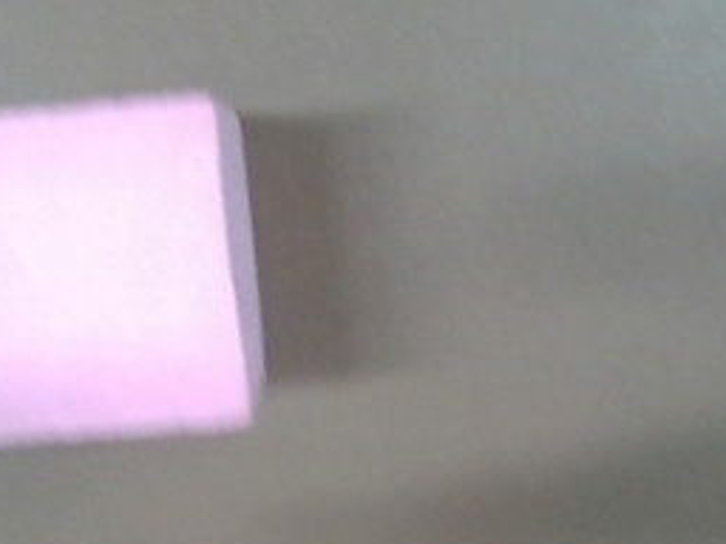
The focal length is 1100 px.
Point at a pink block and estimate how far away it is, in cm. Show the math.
Position in the image: (86, 225)
Edge pixels: (75, 104), (102, 438)
Size in the image = √((102 − 75)² + (438 − 104)²) = 335 px
Real size ≈ 6.4 cm
Distance from the camera = focal length × real size ÷ size in the image = 1100 × 6.4 ÷ 335 = 21.0 cm
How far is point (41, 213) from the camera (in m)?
0.208
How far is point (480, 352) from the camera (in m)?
0.270
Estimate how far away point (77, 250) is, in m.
0.209
